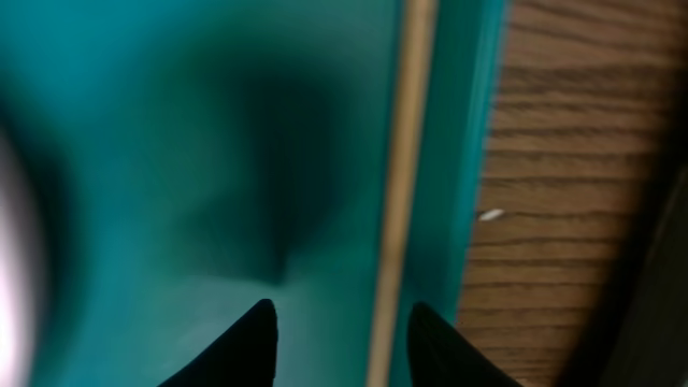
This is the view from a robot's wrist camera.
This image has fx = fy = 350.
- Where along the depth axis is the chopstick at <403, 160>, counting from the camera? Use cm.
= 10.1
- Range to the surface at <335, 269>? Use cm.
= 10.9
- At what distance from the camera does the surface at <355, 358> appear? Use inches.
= 4.7
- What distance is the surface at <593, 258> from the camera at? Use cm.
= 12.4
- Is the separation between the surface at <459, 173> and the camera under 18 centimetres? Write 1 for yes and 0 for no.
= 1
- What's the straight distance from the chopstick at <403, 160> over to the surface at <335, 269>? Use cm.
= 3.9
